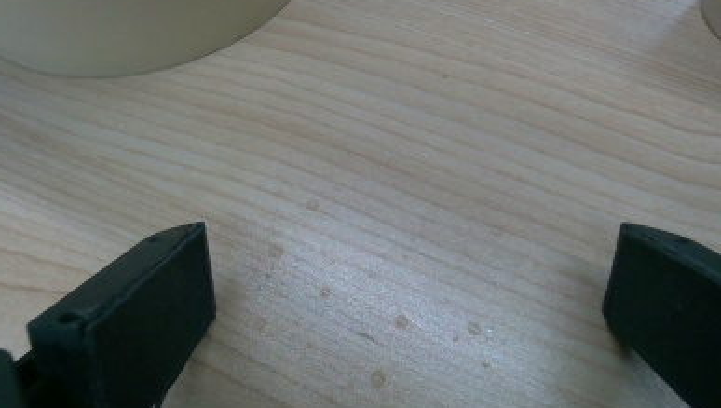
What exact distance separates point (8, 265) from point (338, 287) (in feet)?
0.284

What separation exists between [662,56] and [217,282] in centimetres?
15.7

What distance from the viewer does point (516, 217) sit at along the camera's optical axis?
10.8 cm

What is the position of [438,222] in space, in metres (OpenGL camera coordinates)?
(0.021, -0.005, -0.109)

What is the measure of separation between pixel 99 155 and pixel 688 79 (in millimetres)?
186

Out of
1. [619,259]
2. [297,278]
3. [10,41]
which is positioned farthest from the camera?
[10,41]

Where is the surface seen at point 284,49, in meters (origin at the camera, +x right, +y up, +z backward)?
(-0.026, 0.053, -0.140)

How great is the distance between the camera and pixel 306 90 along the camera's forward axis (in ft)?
0.429

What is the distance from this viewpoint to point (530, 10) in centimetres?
14.5

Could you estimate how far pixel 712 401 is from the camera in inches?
2.41

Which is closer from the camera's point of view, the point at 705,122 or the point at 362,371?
the point at 362,371

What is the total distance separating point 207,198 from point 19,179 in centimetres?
5.6

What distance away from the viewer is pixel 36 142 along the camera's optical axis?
0.125 meters

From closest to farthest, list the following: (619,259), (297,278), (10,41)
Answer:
(619,259)
(297,278)
(10,41)

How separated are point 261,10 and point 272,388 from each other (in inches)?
4.80

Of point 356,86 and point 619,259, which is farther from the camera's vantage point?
point 356,86

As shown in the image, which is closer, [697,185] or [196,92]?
[697,185]

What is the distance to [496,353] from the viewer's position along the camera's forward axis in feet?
0.305

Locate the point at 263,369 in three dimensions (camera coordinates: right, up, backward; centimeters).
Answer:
(-2.2, -3.8, -9.3)

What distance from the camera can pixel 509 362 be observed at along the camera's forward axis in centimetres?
9.2

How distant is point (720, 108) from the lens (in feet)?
0.402

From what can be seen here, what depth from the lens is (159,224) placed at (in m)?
0.111
